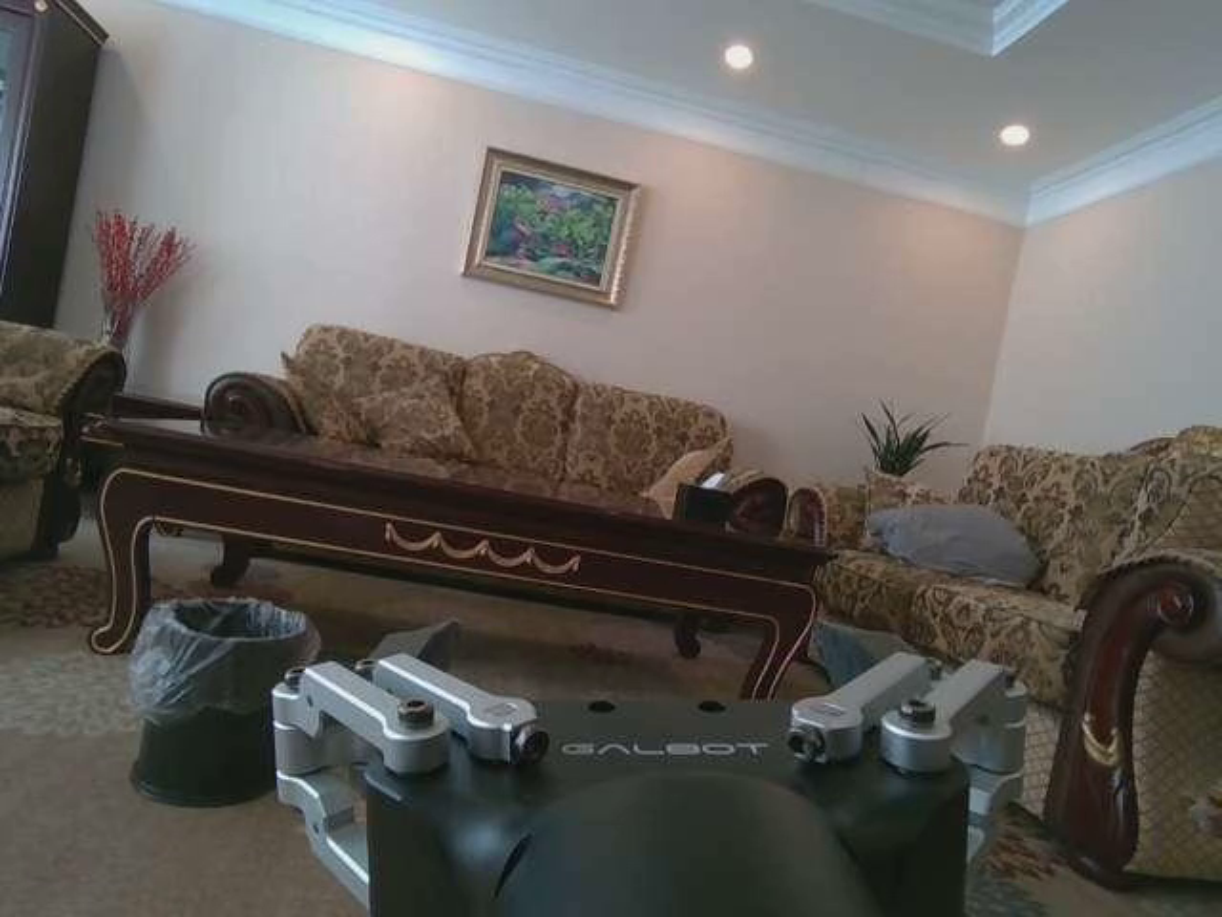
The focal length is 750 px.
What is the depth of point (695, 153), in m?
3.872
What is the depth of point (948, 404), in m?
4.130
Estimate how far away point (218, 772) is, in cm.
113.1
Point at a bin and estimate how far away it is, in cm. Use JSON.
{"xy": [209, 692], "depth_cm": 110.6}
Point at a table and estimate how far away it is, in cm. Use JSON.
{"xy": [440, 520], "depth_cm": 171.9}
